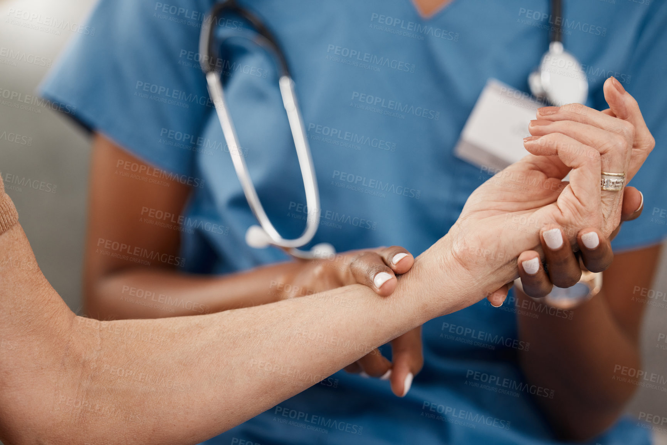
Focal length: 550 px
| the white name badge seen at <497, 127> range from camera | 0.399 m. |
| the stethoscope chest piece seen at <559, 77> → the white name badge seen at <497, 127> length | 0.054 m. |
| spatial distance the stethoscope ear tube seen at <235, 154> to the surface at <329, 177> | 0.072 m. |
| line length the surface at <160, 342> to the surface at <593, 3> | 0.384 m. |
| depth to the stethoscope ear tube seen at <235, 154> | 0.413 m. |
